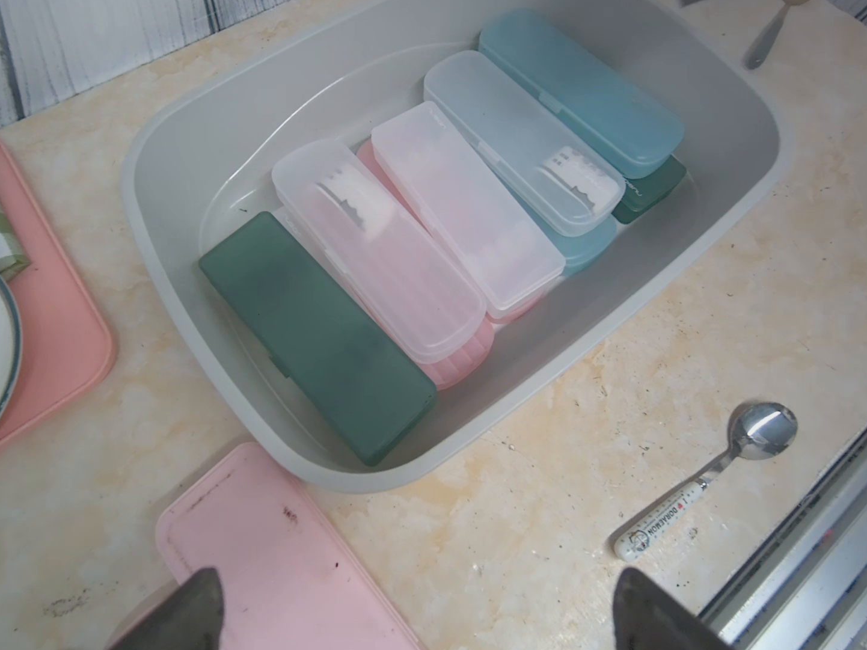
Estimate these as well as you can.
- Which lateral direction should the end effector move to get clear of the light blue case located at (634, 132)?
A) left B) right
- A
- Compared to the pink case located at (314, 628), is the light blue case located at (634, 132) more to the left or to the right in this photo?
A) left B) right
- B
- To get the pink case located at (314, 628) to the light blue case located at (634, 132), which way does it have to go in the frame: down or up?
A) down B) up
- B
